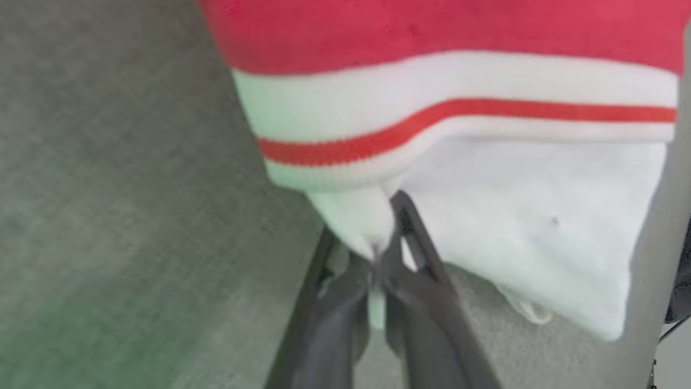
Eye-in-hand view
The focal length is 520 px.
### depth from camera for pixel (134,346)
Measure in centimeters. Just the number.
11.8

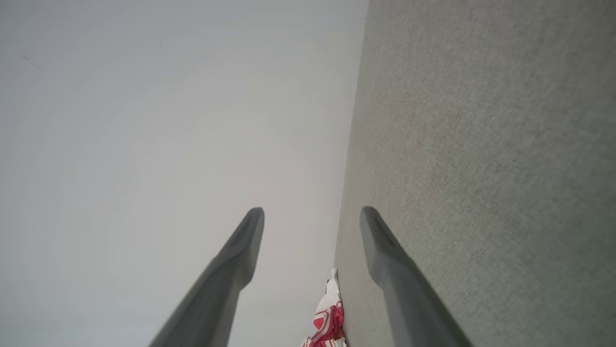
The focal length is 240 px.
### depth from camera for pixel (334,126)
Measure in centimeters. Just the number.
58.1

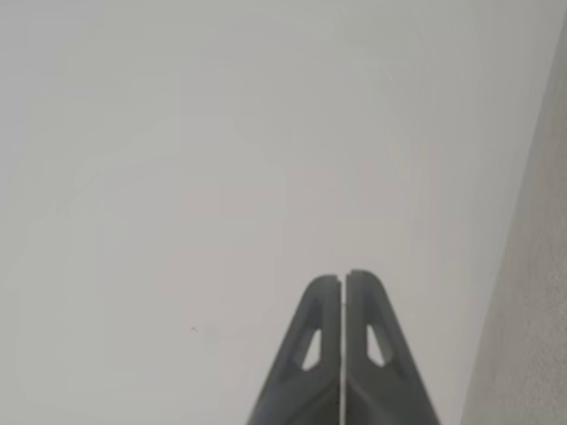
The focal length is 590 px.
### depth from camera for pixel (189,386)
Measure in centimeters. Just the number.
76.9

